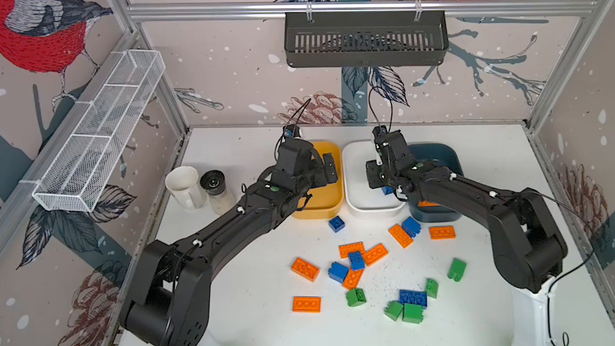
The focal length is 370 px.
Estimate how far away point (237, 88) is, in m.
1.162
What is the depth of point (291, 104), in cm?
121.7
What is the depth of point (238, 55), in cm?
108.2
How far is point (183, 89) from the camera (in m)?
1.163
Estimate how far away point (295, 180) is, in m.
0.684
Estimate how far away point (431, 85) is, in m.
1.173
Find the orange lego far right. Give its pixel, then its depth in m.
(435, 232), 0.972 m
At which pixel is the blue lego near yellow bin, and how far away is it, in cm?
(336, 223), 97.9 cm
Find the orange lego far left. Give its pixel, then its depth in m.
(304, 268), 0.905 m
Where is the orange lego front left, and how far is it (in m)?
(303, 304), 0.853 m
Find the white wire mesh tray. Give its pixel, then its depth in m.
(101, 120), 0.811 m
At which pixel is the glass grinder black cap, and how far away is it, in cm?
(213, 180), 95.1 cm
